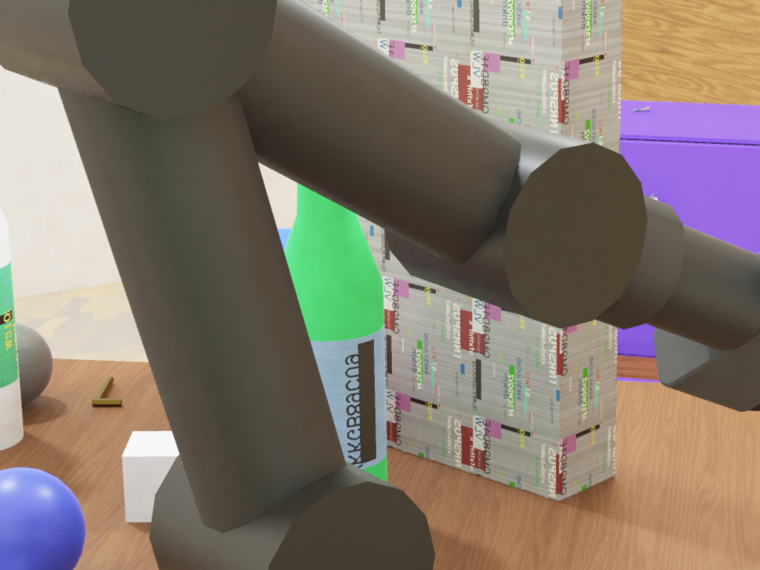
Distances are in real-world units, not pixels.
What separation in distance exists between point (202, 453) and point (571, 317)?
176 millimetres

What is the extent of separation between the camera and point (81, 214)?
188.75 inches

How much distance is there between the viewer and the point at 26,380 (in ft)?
4.192

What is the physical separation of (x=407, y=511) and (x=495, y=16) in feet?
1.412

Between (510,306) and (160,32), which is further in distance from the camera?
(510,306)

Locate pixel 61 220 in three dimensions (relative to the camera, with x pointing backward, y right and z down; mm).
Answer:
(-4775, -768, -157)

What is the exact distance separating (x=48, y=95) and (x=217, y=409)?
408.9 cm

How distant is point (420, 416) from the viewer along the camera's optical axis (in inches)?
46.99

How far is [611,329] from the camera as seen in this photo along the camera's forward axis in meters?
1.137

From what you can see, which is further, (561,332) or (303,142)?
(561,332)

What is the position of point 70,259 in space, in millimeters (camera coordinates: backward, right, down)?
(-4809, -753, -62)

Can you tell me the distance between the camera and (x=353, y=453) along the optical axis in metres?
1.072

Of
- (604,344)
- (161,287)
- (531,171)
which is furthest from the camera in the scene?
(604,344)

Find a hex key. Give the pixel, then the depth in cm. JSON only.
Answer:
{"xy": [102, 393], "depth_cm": 131.3}

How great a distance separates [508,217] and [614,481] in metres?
0.425

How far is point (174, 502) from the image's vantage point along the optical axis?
747mm

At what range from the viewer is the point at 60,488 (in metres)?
1.010

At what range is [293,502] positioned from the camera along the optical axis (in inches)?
27.73
